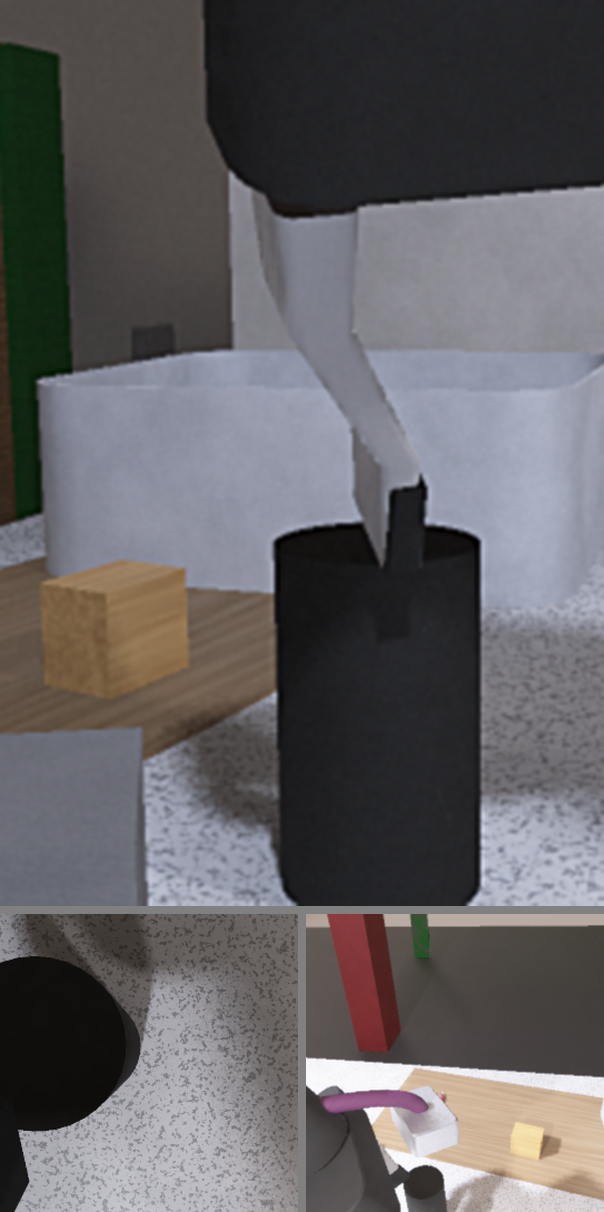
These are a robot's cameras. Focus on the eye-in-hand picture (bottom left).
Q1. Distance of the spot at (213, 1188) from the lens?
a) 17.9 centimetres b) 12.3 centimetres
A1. a

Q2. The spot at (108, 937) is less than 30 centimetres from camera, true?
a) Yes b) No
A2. a

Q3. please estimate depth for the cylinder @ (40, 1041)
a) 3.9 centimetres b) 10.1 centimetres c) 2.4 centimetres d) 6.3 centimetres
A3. b

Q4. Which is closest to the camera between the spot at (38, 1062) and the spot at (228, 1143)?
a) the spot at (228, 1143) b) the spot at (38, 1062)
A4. b

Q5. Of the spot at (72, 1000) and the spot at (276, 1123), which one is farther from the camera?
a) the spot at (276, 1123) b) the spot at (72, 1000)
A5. a

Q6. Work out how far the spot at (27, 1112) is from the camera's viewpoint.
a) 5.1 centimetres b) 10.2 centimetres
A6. b

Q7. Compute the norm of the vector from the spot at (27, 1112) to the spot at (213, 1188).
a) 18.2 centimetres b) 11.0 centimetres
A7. b

